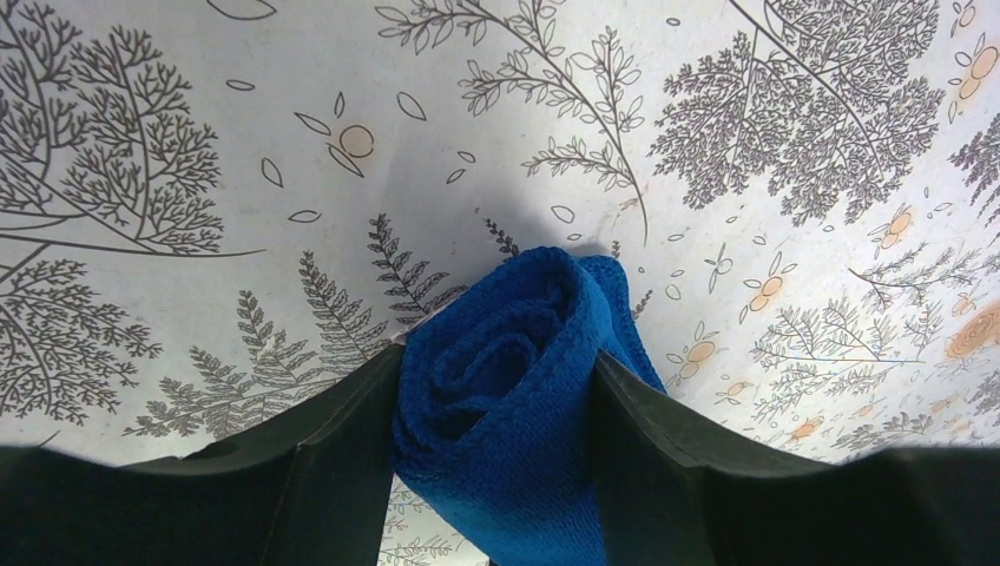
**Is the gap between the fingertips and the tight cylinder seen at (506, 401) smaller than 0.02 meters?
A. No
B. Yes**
A

